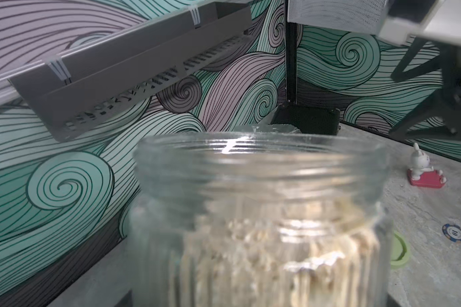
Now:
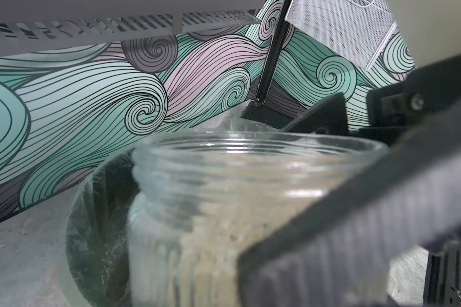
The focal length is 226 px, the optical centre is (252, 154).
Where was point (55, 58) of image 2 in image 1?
[117, 125]
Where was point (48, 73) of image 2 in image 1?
[116, 137]
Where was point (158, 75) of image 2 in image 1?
[192, 111]
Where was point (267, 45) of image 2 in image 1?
[282, 49]
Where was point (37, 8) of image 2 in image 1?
[91, 99]
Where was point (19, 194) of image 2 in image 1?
[119, 228]
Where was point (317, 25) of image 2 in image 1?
[321, 11]
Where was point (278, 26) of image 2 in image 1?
[286, 29]
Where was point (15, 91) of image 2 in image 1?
[100, 156]
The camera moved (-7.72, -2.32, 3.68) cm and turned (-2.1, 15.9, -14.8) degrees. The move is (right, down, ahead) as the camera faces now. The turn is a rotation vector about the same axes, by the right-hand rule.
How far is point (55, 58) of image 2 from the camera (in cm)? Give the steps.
Same point in image 1: (117, 125)
Lens distortion: small, but non-square pixels can throw off triangulation
Depth ≈ 35.6 cm
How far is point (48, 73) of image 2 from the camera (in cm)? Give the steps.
Same point in image 1: (116, 137)
Lens distortion: small
Corrected for the turn = (116, 137) rotated by (2.1, -15.9, 14.8) degrees = (23, 71)
Parallax in x = 23 - 48 = -25 px
Pixels from centre = 23 - 252 = -229 px
Depth = (focal length · move right - pixels from centre · move ahead) / parallax = (226 · (-7.72) - (-229) · 3.68) / (-25) = (-1744.72 - (-842.72)) / (-25) = -902 / (-25) = 36.1 cm
